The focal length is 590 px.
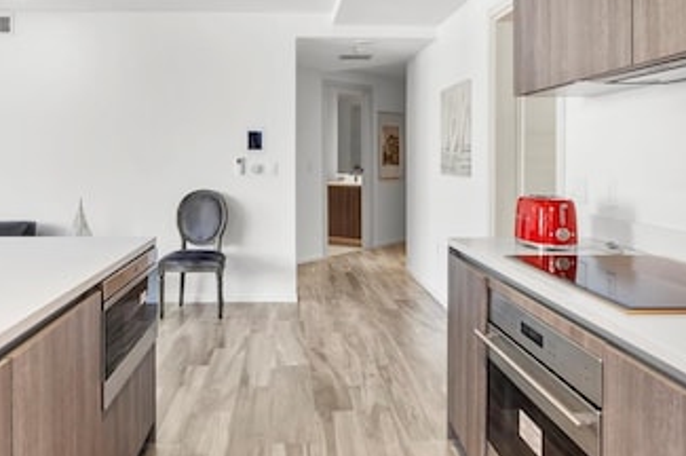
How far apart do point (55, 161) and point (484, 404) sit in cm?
430

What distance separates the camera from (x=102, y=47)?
16.2ft

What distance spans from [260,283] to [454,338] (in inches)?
116

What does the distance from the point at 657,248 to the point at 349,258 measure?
5.35m

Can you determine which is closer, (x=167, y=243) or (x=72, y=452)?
(x=72, y=452)

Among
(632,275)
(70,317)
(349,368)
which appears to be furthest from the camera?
(349,368)

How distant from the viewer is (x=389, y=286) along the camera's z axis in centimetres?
602

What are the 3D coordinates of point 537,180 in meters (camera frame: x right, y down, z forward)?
(1.19, -0.32, 3.78)

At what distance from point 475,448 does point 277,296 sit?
3142 millimetres

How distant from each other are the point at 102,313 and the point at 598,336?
1394 mm

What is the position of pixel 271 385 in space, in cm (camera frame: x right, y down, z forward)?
(-41, 85, 342)

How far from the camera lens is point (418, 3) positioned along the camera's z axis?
4287 mm

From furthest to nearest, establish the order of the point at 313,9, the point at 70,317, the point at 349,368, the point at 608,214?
the point at 313,9, the point at 349,368, the point at 608,214, the point at 70,317

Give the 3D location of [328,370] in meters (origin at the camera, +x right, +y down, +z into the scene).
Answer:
(-0.10, 0.82, 3.67)

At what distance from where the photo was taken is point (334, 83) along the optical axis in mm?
7444

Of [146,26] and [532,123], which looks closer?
[532,123]

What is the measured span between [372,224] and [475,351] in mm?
5912

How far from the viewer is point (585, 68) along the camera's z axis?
196 cm

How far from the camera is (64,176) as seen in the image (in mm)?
5075

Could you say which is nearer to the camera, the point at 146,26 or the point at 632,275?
the point at 632,275

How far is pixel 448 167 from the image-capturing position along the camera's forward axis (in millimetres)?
4922

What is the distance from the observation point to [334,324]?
4.70m

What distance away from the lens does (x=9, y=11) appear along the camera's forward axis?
4.79 metres
